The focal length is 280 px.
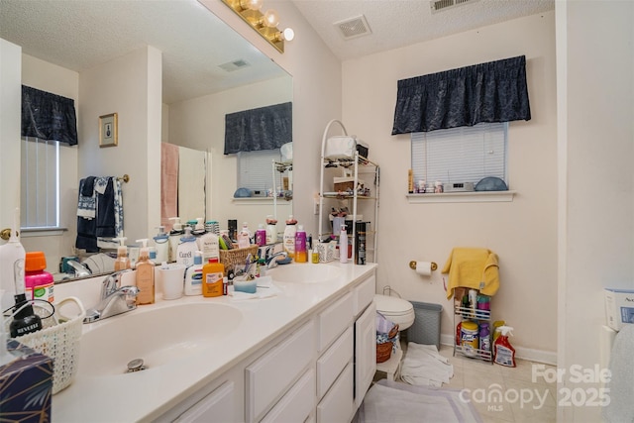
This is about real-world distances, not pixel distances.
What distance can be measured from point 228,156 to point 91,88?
63cm

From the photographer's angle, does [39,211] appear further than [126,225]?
No

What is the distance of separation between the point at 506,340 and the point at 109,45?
283cm

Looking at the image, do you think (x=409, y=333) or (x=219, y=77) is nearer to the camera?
(x=219, y=77)

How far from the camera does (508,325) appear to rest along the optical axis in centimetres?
216

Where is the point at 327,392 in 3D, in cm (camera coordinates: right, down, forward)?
(4, 72, 111)

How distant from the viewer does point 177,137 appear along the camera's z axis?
117cm

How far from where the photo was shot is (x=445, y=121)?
89.9 inches

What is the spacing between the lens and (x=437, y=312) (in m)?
2.24

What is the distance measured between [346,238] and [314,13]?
1645 mm

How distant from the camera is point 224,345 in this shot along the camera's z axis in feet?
2.24

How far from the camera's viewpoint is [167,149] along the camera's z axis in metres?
1.13

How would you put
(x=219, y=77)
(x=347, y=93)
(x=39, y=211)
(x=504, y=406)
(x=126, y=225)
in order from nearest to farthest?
(x=39, y=211)
(x=126, y=225)
(x=219, y=77)
(x=504, y=406)
(x=347, y=93)

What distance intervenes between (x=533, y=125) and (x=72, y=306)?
9.23 feet

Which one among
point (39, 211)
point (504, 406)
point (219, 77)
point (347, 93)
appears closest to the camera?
point (39, 211)

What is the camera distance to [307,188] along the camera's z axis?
2.07 m

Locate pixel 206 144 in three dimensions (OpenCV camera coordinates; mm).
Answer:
(-529, -322, 1330)

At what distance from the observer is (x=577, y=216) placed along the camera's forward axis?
46.6 inches

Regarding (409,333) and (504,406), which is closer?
(504,406)

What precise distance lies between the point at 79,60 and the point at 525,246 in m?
2.74

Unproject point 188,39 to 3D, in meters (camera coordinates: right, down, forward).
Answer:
(-0.56, -0.76, 1.22)

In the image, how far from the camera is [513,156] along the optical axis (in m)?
2.14

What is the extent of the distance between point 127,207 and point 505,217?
244 cm
